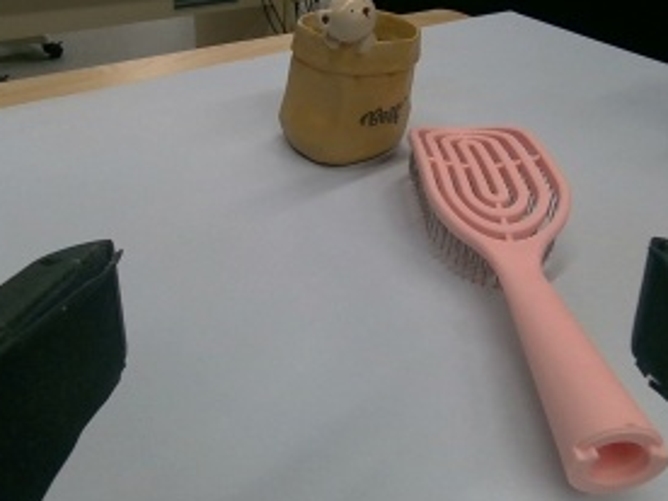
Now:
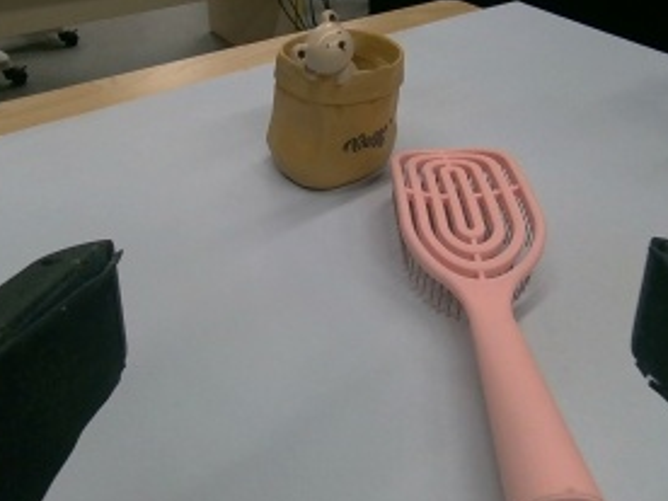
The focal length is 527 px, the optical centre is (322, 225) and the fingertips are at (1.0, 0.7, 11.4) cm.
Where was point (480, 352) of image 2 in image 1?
[514, 308]
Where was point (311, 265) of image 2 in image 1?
[330, 234]
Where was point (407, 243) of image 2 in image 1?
[433, 208]
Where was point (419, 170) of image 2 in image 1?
[439, 142]
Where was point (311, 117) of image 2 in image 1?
[329, 88]
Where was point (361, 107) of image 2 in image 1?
[380, 80]
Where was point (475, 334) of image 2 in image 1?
[507, 292]
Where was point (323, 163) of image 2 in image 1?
[339, 137]
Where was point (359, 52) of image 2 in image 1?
[377, 26]
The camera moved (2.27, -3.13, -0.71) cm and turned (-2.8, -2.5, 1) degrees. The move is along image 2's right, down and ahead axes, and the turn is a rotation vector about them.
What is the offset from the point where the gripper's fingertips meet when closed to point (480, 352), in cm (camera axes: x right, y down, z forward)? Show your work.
In image 1: (514, 308)
Lens distortion: small
With the camera's turn undone = (514, 308) rotated by (2.8, 2.5, -1) degrees = (540, 279)
Parallax in y = 279 − 352 = -73 px
Pixels from centre = 279 − 225 = 54 px
Depth = (focal length × move down − pixels from centre × move ahead) ÷ parallax = (527 × (-3.13) − 54 × (-0.71)) ÷ (-73) = (-1649.51 − (-38.34)) ÷ (-73) = -1611.17 ÷ (-73) = 22.1 cm
Right of the camera = (x − centre x) × depth ÷ focal length = (480 − 322) × 22.1 ÷ 527 = 6.6 cm
Down from the camera = (y − centre y) × depth ÷ focal length = (352 − 225) × 22.1 ÷ 527 = 5.3 cm
Offset = (right, down, depth) − fingertips = (6.6, 5.3, 22.1) − (1.0, 0.7, 11.4) = (5.6, 4.6, 10.7) cm
Would closing now pinch that exact spot? no
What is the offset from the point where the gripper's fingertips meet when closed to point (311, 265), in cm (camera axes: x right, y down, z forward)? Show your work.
In image 1: (330, 234)
Lens distortion: small
With the camera's turn undone = (330, 234) rotated by (2.8, 2.5, -1) degrees = (353, 208)
Parallax in y = 208 − 265 = -57 px
Pixels from centre = 208 − 225 = -17 px
Depth = (focal length × move down − pixels from centre × move ahead) ÷ parallax = (527 × (-3.13) − (-17) × (-0.71)) ÷ (-57) = (-1649.51 − 12.07) ÷ (-57) = -1661.58 ÷ (-57) = 29.2 cm
Right of the camera = (x − centre x) × depth ÷ focal length = (311 − 322) × 29.2 ÷ 527 = -0.6 cm
Down from the camera = (y − centre y) × depth ÷ focal length = (265 − 225) × 29.2 ÷ 527 = 2.2 cm
Offset = (right, down, depth) − fingertips = (-0.6, 2.2, 29.2) − (1.0, 0.7, 11.4) = (-1.6, 1.5, 17.8) cm
Would closing now pinch that exact spot? no
